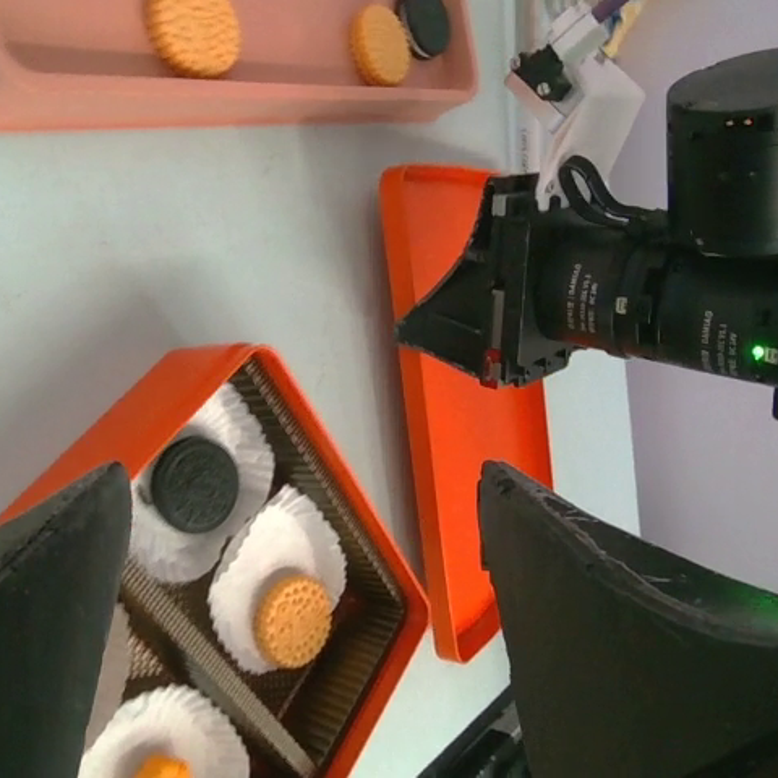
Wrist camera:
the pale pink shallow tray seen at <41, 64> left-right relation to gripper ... Left.
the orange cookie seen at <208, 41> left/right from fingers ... Left by 1.8 inches.
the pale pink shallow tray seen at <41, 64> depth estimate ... 11.1 inches.
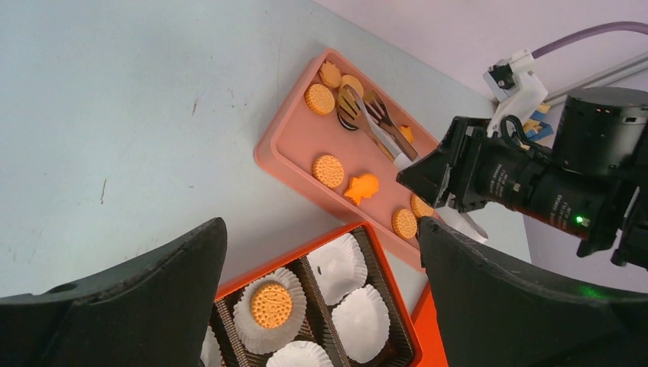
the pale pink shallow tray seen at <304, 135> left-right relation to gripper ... Left.
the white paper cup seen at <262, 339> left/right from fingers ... Left by 2.7 inches.
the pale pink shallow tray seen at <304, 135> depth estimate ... 18.2 inches.
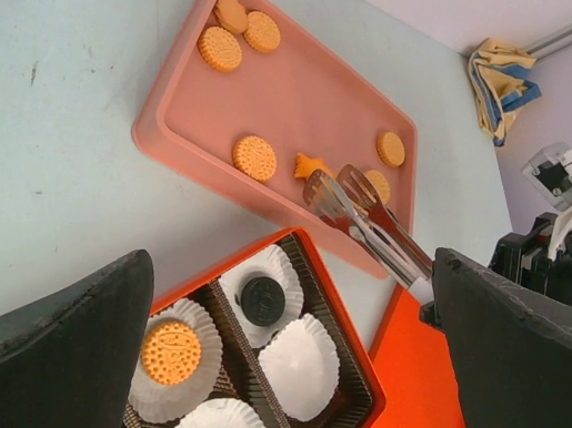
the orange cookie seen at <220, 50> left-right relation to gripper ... Left.
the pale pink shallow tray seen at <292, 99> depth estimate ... 21.7 inches.
